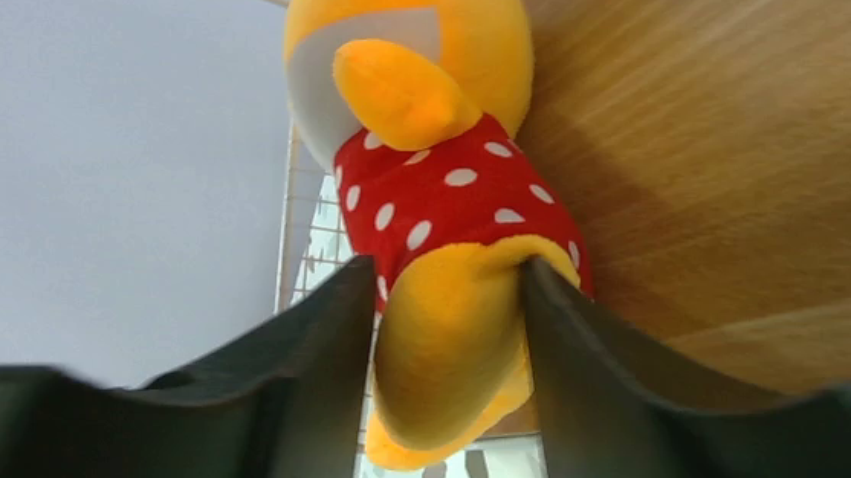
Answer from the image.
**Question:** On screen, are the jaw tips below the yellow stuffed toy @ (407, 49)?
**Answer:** yes

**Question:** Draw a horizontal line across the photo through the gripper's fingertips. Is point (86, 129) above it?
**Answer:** yes

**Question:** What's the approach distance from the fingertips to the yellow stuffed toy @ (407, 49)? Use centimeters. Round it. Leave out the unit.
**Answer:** 5

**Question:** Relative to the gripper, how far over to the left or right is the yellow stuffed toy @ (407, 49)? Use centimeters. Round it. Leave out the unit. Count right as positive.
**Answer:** -1

